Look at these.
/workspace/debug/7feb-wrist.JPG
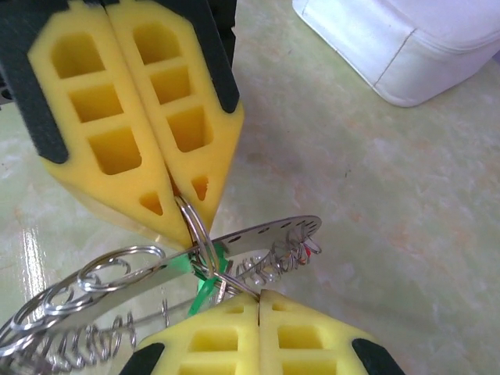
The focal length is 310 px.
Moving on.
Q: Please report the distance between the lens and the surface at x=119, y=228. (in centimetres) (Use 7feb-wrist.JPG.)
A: 26.1 cm.
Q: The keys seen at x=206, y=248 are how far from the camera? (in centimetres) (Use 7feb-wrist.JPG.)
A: 8.4 cm.
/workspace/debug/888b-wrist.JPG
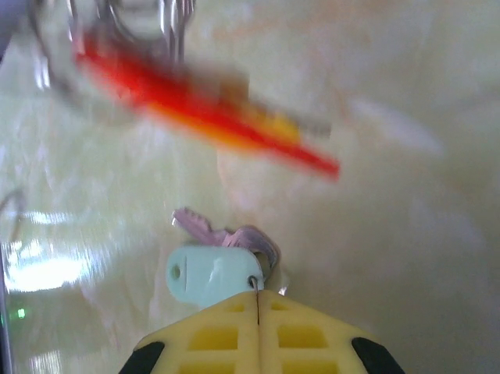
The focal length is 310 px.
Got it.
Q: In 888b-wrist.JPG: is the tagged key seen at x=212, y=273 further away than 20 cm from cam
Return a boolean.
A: False
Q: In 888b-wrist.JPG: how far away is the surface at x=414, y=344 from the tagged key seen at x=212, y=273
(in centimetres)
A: 6.7 cm.
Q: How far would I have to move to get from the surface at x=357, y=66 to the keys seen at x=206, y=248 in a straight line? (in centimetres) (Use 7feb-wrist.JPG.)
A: 39.6 cm.
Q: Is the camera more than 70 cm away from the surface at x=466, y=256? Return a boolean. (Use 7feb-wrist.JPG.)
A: False
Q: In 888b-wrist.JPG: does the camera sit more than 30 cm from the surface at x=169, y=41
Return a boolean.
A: False
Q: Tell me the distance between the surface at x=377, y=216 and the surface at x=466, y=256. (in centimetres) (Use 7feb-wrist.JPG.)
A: 10.1 cm.
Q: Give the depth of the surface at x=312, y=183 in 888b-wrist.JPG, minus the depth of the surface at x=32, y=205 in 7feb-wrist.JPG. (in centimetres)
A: -15.8 cm.
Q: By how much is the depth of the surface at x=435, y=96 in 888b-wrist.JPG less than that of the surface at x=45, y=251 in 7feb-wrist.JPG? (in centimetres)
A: 16.1 cm.
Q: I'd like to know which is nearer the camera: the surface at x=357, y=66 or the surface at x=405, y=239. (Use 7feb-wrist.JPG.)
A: The surface at x=405, y=239.
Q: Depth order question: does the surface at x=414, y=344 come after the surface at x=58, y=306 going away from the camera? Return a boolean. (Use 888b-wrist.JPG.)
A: False
